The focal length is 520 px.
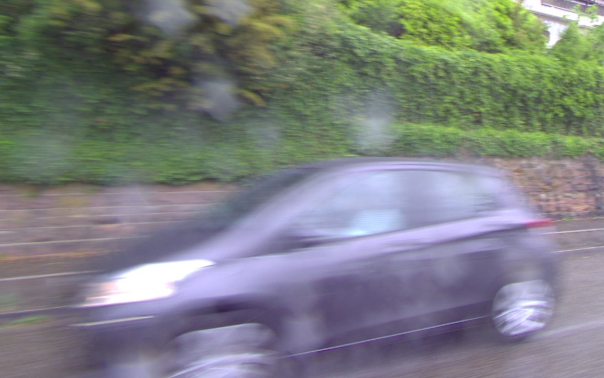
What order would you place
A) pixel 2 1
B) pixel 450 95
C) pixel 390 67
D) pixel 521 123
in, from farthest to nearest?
pixel 521 123 → pixel 450 95 → pixel 390 67 → pixel 2 1

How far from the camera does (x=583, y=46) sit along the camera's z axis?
13.7m

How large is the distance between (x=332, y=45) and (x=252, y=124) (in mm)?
2302

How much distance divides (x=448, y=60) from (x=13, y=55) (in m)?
8.26

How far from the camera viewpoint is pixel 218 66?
28.6ft

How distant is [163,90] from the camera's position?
909cm

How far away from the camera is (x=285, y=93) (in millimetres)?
9875

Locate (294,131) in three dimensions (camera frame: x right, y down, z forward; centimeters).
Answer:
(-12, -104, 982)

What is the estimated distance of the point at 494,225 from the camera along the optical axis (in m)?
4.07

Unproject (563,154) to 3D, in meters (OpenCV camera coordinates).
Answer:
(6.69, -0.81, 12.37)

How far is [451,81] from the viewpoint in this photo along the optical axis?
11628 millimetres

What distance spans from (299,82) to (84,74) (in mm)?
3629

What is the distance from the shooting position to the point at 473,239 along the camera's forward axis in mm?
3892

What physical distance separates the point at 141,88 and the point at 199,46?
1.15m

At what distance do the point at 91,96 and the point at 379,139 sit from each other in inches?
200

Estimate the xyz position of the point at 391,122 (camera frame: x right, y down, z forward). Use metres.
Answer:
(1.87, -1.32, 10.54)

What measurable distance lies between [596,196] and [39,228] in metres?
12.3

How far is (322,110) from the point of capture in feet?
33.3

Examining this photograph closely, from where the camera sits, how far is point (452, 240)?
3.78 m

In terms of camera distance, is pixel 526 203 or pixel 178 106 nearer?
pixel 526 203

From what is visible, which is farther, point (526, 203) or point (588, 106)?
point (588, 106)

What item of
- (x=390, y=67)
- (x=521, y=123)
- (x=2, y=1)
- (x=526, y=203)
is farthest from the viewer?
(x=521, y=123)

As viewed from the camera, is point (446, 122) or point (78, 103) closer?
point (78, 103)
